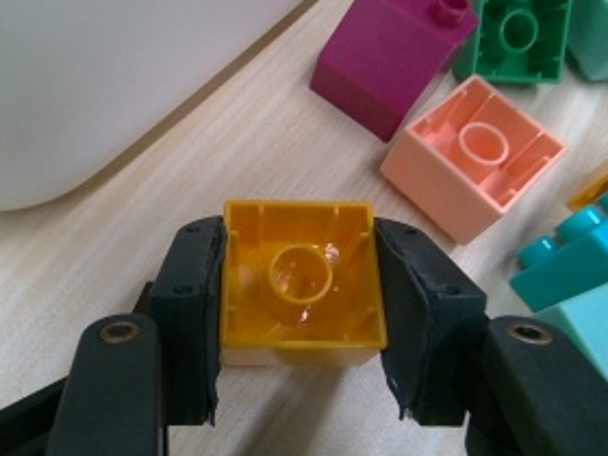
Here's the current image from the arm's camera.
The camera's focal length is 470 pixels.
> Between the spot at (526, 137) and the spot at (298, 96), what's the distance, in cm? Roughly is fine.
7 centimetres
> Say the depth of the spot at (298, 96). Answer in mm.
151 millimetres
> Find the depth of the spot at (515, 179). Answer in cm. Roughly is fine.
13 centimetres
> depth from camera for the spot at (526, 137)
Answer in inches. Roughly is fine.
5 inches
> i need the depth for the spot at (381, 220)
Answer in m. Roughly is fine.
0.10 metres
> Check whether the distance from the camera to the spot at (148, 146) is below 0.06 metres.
no
